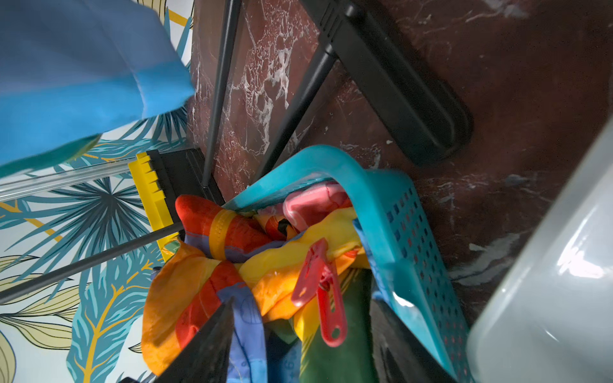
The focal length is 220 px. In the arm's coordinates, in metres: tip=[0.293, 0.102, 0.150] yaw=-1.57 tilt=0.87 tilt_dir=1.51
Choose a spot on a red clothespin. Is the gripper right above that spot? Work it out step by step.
Red clothespin: pixel (318, 278)
Spot straight below the gripper: (433, 207)
Error right in the picture: about -0.013 m
Error up in the picture: about -0.007 m
Picture right, in the arm's axes = (cos(yaw), sin(yaw)) = (cos(-1.57), sin(-1.57)) = (0.001, -1.000)
Picture up, in the arm's axes = (-sin(yaw), cos(yaw)) = (1.000, 0.001)
Move = error right * picture right + error up * picture up = -0.013 * (0.001, -1.000) + (-0.007) * (1.000, 0.001) = (-0.007, 0.013) m
New position = tip + move = (0.293, 0.102) + (-0.007, 0.013) = (0.286, 0.115) m
Length of the move = sqrt((-0.007)^2 + 0.013^2) = 0.015 m
Lined up (within 0.02 m)? 0.015 < 0.02, so yes
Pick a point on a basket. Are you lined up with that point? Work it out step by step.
Basket: pixel (413, 282)
Spot straight below the gripper: (433, 207)
Error right in the picture: about 0.026 m, ignoring height (the point only appears left of the landing spot because of the viewpoint)
Error up in the picture: about 0.004 m
Picture right, in the arm's axes = (cos(yaw), sin(yaw)) = (cos(-1.57), sin(-1.57)) = (0.001, -1.000)
Picture up, in the arm's axes = (-sin(yaw), cos(yaw)) = (1.000, 0.001)
Move = error right * picture right + error up * picture up = 0.026 * (0.001, -1.000) + 0.004 * (1.000, 0.001) = (0.004, -0.026) m
New position = tip + move = (0.293, 0.102) + (0.004, -0.026) = (0.297, 0.076) m
Length of the move = sqrt(0.004^2 + (-0.026)^2) = 0.026 m
Lined up (within 0.02 m)? 0.026 >= 0.02, so no
